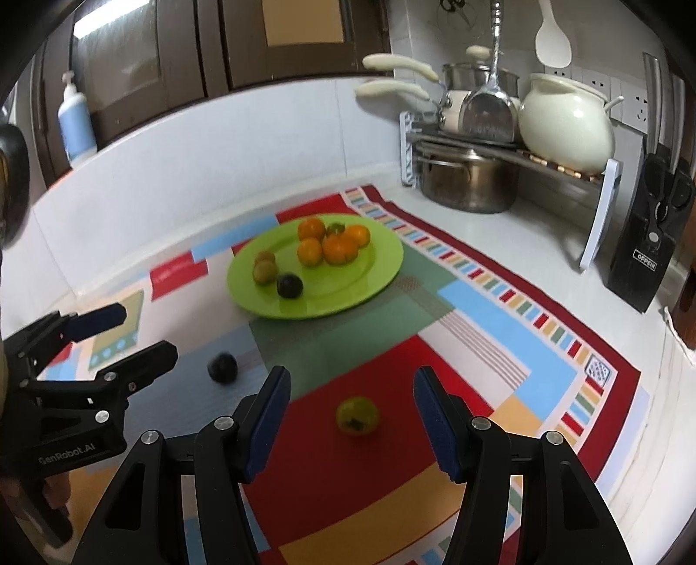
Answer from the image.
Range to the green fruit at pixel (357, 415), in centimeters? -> 16.1
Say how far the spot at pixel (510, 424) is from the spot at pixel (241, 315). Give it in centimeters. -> 28.1
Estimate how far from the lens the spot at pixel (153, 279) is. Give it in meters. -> 0.352
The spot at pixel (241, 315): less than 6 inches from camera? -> no
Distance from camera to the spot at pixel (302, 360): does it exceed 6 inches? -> yes
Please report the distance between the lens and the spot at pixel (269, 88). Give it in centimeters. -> 31.6
